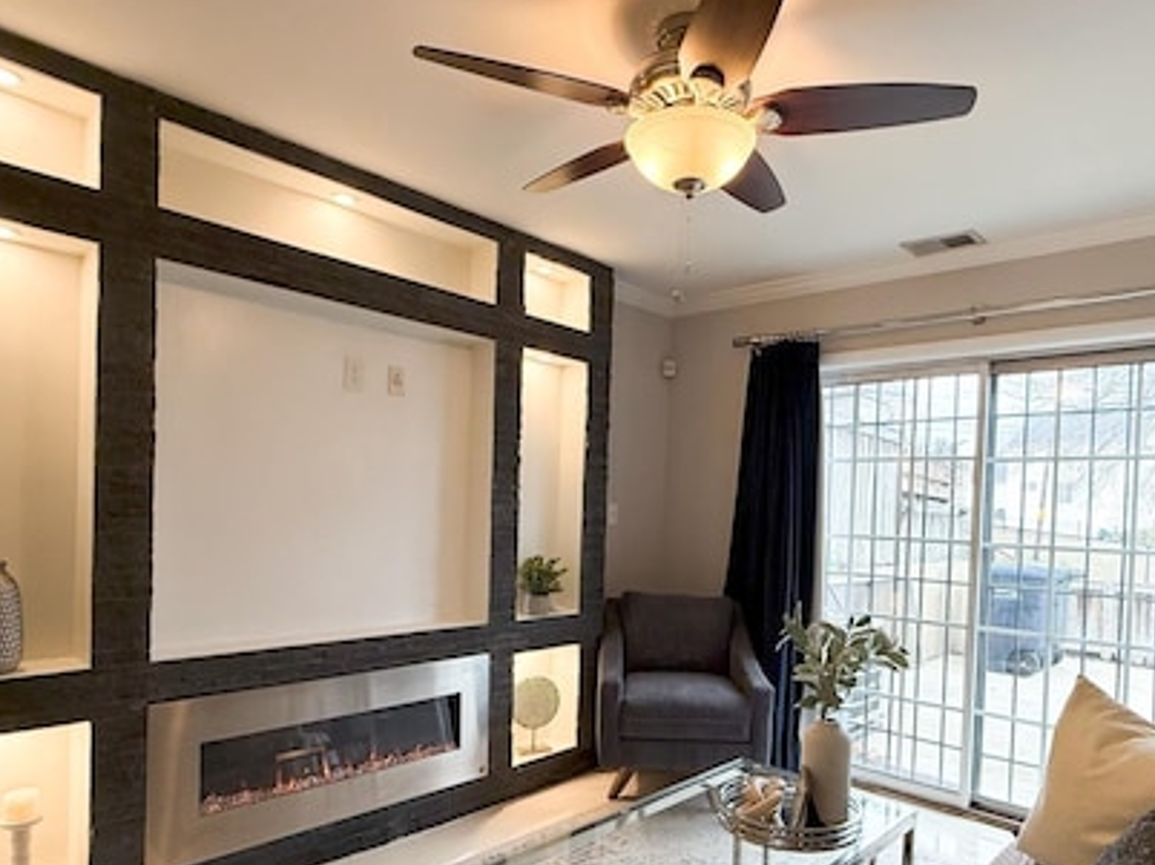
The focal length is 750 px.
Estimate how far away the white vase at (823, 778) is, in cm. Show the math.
Endpoints: (826, 717), (825, 826)
Physical span ~ 31.4 cm
Apparent span = sqrt((826 - 825)**2 + (826 - 717)**2) = 109 px
Depth = focal length * physical span / apparent span = 750 * 31.4 / 109 = 216.1 cm
